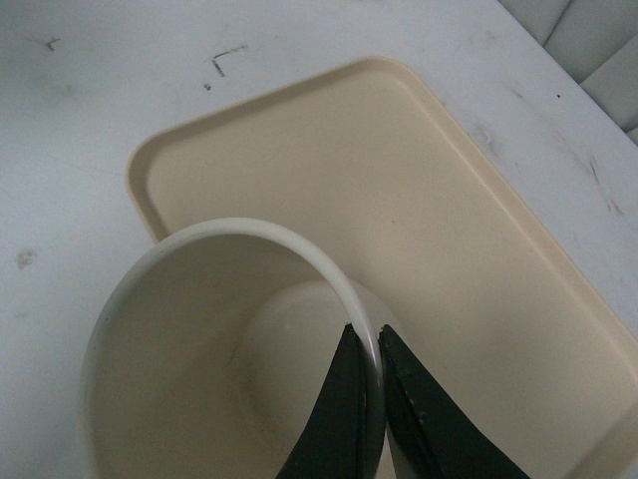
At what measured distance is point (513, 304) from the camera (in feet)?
0.815

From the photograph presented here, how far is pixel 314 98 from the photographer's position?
28.3 cm

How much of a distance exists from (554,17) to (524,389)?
1.005 feet

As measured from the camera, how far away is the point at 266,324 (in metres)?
0.173

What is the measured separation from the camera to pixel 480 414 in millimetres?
220

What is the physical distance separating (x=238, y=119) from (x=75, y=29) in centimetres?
13.6

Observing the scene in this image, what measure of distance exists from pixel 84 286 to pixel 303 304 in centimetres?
12.6

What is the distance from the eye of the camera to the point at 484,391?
225 mm

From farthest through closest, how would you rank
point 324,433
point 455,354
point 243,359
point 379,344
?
point 455,354 → point 243,359 → point 379,344 → point 324,433

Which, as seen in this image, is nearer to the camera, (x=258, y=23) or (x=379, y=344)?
(x=379, y=344)

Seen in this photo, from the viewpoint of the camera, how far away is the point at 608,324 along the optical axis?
0.249 m

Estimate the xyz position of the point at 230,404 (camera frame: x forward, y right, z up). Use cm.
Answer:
(16.4, -3.7, -6.6)

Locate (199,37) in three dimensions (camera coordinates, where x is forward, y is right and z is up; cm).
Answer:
(29.0, -8.8, 15.2)

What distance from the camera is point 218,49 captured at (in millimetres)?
289

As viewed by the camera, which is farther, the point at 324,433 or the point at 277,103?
the point at 277,103

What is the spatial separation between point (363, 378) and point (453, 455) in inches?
0.89

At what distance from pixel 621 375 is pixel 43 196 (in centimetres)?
36.3

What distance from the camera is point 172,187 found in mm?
238

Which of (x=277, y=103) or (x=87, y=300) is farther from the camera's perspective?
(x=277, y=103)

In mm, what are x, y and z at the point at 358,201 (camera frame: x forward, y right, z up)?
(258, 25, 28)

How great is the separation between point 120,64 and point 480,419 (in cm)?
32.0

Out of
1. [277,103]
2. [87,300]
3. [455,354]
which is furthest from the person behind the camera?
[277,103]

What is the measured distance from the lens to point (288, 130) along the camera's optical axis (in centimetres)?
26.8
